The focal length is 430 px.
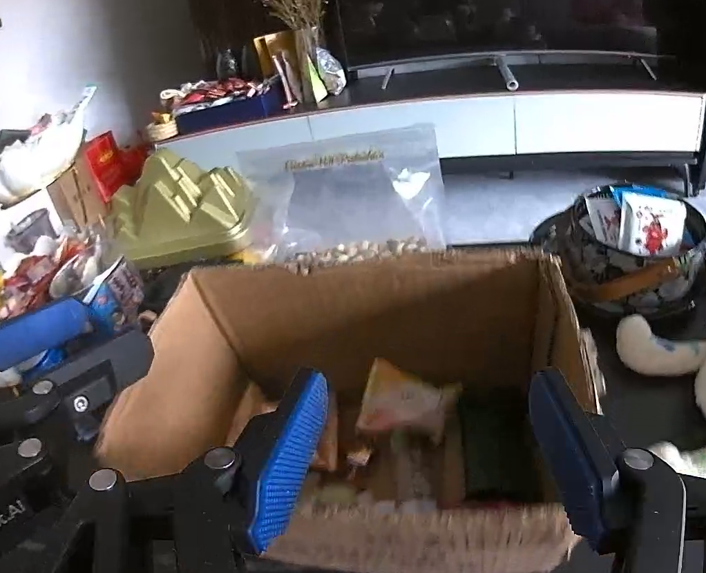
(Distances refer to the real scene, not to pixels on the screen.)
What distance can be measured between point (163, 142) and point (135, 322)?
127.7 cm

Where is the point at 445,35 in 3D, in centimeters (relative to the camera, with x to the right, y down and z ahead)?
(29.6, -87.8, 127.7)

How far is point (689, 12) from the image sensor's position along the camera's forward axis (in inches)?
34.43

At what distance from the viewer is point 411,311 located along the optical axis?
0.864ft

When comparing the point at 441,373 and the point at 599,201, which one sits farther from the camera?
the point at 599,201

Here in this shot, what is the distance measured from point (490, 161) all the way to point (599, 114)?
38.5cm

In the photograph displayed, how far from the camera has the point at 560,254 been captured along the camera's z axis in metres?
0.408

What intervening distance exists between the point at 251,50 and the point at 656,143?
1.518 meters

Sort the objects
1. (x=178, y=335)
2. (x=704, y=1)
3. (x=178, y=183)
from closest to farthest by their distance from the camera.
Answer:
(x=178, y=335)
(x=178, y=183)
(x=704, y=1)

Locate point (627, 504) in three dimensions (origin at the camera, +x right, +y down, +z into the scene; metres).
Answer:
(0.050, 0.044, 0.061)

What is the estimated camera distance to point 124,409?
0.670 feet

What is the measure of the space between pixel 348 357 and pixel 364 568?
148mm

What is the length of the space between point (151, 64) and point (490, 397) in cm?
329.2

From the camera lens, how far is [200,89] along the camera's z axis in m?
1.436

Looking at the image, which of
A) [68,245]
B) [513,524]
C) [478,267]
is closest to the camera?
[513,524]

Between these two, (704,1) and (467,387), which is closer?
(467,387)

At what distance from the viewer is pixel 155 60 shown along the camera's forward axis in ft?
8.609

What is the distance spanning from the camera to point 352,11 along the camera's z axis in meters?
1.273

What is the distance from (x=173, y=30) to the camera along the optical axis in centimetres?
272.6

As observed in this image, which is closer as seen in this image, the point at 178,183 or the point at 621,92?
the point at 178,183

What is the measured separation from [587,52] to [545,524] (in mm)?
1581

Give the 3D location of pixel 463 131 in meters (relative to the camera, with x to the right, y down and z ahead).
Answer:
(0.327, -0.472, 1.199)

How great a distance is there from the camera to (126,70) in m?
2.398
